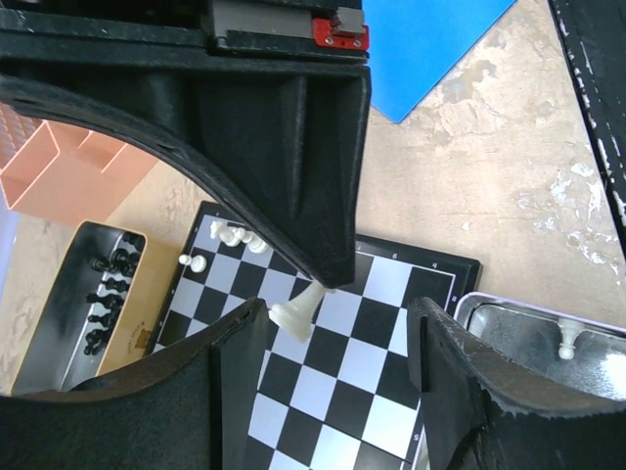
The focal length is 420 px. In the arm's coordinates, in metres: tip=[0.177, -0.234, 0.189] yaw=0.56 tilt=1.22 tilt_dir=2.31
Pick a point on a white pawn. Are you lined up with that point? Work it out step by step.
White pawn: pixel (195, 261)
Going straight down, the gripper lands at: (461, 349)
Error right in the image ≈ -0.234 m
Error up in the image ≈ 0.086 m
Image right, in the arm's axes = (cos(yaw), sin(yaw)) = (cos(0.56), sin(0.56)) = (0.847, 0.531)
Image up, in the arm's axes = (-sin(yaw), cos(yaw)) = (-0.531, 0.847)
Move = error right × image right + error up × image up = -0.234 × (0.847, 0.531) + 0.086 × (-0.531, 0.847) = (-0.244, -0.051) m
New position = tip + move = (0.177, -0.234) + (-0.244, -0.051) = (-0.067, -0.285) m
Length of the move = √((-0.244)² + (-0.051)²) = 0.249 m
Lined up (within 0.02 m)? 0.249 ≥ 0.02, so no
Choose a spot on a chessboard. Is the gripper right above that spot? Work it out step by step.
Chessboard: pixel (335, 420)
Going straight down, the gripper lands at: (461, 349)
Error right in the image ≈ -0.089 m
Error up in the image ≈ -0.047 m
Image right, in the arm's axes = (cos(yaw), sin(yaw)) = (cos(0.56), sin(0.56)) = (0.847, 0.531)
Image up, in the arm's axes = (-sin(yaw), cos(yaw)) = (-0.531, 0.847)
Move = error right × image right + error up × image up = -0.089 × (0.847, 0.531) + (-0.047) × (-0.531, 0.847) = (-0.050, -0.087) m
New position = tip + move = (0.177, -0.234) + (-0.050, -0.087) = (0.127, -0.321) m
Length of the move = √((-0.050)² + (-0.087)²) = 0.100 m
Lined up (within 0.02 m)? 0.100 ≥ 0.02, so no
